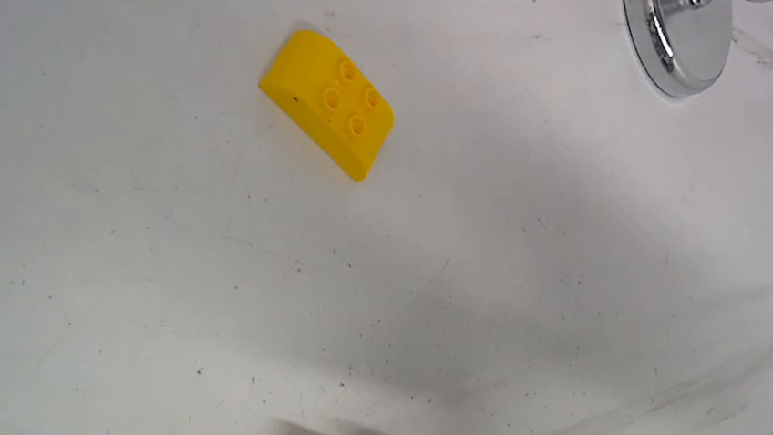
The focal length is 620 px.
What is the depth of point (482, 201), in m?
0.37
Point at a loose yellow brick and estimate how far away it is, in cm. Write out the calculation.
Position in the image: (329, 117)
Edges: (281, 50), (381, 148)
Size in the image = sqrt((381 - 281)^2 + (148 - 50)^2) = 140 px
Real size: about 6.2 cm
Distance from the camera = focal length * real size / size in the image = 620 * 6.2 / 140 = 27.5 cm
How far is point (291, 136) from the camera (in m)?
0.28
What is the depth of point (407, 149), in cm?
32.9
